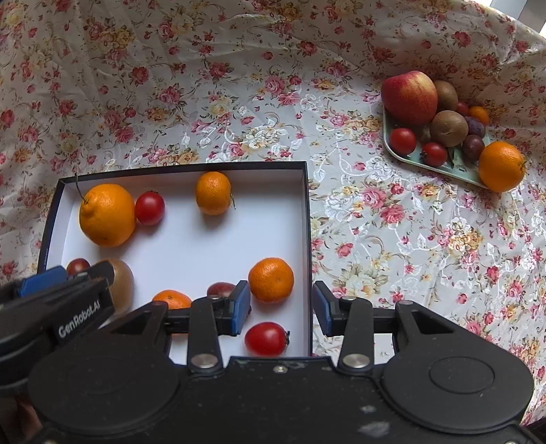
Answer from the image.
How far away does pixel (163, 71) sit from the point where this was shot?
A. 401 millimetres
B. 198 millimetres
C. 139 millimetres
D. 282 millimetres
D
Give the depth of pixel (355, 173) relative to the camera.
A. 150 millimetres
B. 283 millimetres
B
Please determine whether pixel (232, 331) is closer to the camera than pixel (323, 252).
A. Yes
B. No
A
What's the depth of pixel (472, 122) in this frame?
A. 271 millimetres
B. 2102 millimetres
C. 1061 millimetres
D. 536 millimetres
A
